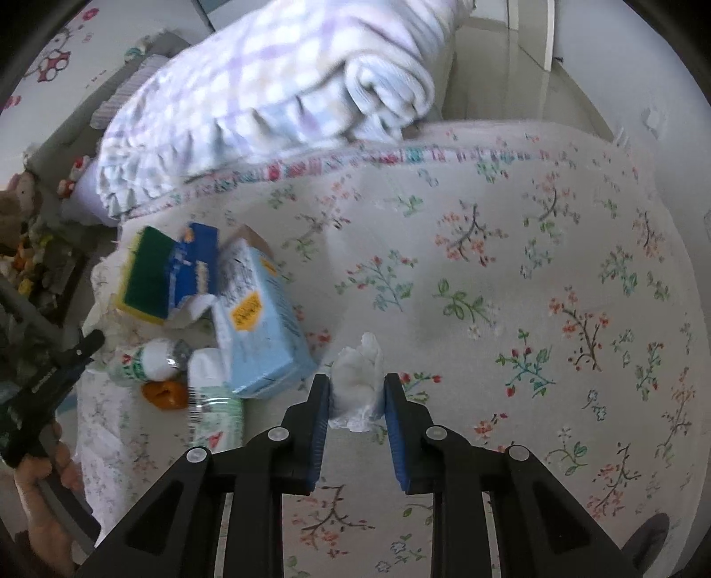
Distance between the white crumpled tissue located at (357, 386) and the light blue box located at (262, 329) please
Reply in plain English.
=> The white crumpled tissue located at (357, 386) and the light blue box located at (262, 329) sit about 7.2 cm from each other.
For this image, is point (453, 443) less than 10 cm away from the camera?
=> Yes.
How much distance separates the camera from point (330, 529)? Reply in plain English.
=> From the viewpoint of this photo, point (330, 529) is 13.4 cm away.
